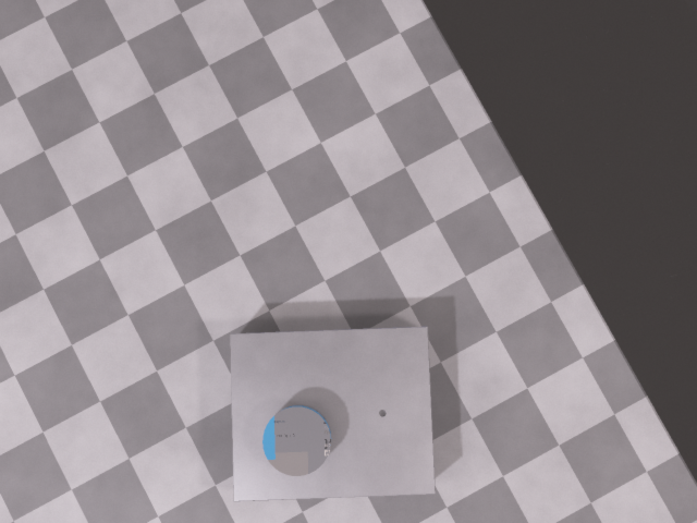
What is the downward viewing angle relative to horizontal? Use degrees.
84
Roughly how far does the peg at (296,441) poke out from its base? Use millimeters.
26
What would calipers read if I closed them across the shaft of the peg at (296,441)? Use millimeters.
46
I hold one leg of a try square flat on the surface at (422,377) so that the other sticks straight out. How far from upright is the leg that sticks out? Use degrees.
0
